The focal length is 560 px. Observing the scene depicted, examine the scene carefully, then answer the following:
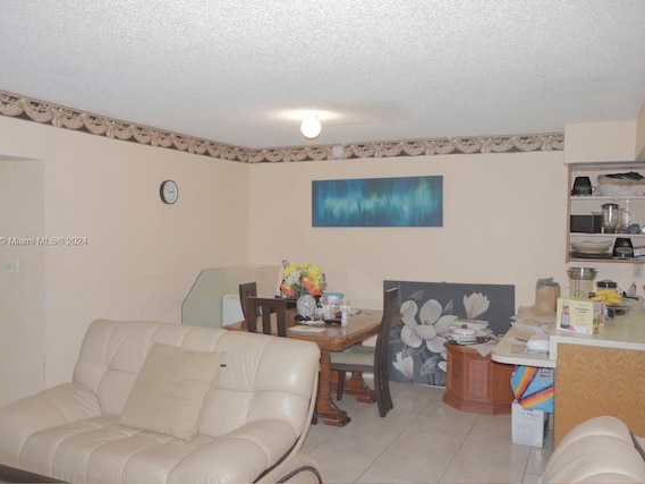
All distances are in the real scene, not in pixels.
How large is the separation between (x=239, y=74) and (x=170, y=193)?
221cm

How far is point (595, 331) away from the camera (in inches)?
132

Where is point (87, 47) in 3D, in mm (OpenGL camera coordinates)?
(-1189, 988, -2801)

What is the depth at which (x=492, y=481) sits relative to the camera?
10.9ft

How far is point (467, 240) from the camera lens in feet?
17.9

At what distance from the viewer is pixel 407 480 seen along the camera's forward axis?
3.34 meters

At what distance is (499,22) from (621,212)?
299cm

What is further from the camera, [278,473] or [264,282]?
[264,282]

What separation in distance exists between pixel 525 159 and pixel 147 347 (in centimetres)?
379

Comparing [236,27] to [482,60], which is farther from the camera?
[482,60]

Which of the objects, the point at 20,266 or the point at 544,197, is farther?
the point at 544,197

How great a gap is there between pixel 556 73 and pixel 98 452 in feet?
10.4

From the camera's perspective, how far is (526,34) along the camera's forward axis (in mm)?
2631

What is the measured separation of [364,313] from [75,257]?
2.47m

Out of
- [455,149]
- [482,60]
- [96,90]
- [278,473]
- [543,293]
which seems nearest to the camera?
[278,473]

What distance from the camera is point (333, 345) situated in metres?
3.95

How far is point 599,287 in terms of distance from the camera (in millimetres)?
4743

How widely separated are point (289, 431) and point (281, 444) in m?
0.11

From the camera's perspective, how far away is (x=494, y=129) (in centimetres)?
502

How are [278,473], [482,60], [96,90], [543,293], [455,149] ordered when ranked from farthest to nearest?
[455,149]
[543,293]
[96,90]
[482,60]
[278,473]

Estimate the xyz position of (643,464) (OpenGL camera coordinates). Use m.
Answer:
(0.89, -0.62, -1.57)

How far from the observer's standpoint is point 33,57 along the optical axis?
2978 millimetres

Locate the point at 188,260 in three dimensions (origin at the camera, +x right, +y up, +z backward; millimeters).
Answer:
(-1320, -179, -5474)
